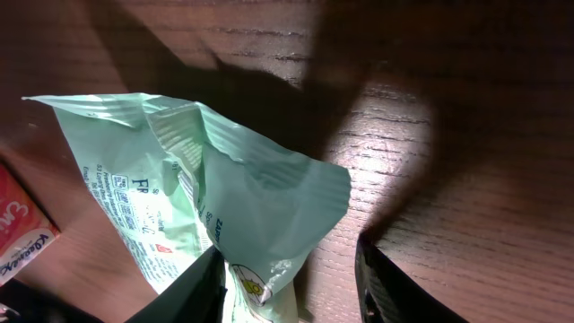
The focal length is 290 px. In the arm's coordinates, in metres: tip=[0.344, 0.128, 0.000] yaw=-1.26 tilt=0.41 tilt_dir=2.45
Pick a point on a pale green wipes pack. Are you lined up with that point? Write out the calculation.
Pale green wipes pack: pixel (180, 170)
Where the gripper would land: (283, 267)
Gap right in the picture ≈ -0.035 m
Gap up in the picture ≈ 0.028 m
Picture right, in the arm's axes = (cos(yaw), sin(yaw)) = (cos(-1.26), sin(-1.26)) = (0.306, -0.952)
Picture up, in the arm's axes = (-sin(yaw), cos(yaw)) = (0.952, 0.306)
Move = gap right * picture right + gap up * picture up = -0.035 * (0.306, -0.952) + 0.028 * (0.952, 0.306) = (0.016, 0.042) m
Goal = tip + move = (0.344, 0.128) + (0.016, 0.042) = (0.360, 0.170) m
Distance to move = sqrt(0.016^2 + 0.042^2) = 0.045 m
Lined up (within 0.02 m)? 0.045 >= 0.02, so no
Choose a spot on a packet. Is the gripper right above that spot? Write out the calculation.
Packet: pixel (29, 232)
Where the gripper would land: (283, 267)
Gap right in the picture ≈ -0.173 m
Gap up in the picture ≈ -0.062 m (measured parallel to the ground, though from here the point appears above the landing spot)
Picture right, in the arm's axes = (cos(yaw), sin(yaw)) = (cos(-1.26), sin(-1.26)) = (0.306, -0.952)
Picture up, in the arm's axes = (-sin(yaw), cos(yaw)) = (0.952, 0.306)
Move = gap right * picture right + gap up * picture up = -0.173 * (0.306, -0.952) + (-0.062) * (0.952, 0.306) = (-0.112, 0.146) m
Goal = tip + move = (0.344, 0.128) + (-0.112, 0.146) = (0.232, 0.274) m
Distance to move = sqrt((-0.112)^2 + 0.146^2) = 0.184 m
Lined up (within 0.02 m)? 0.184 >= 0.02, so no
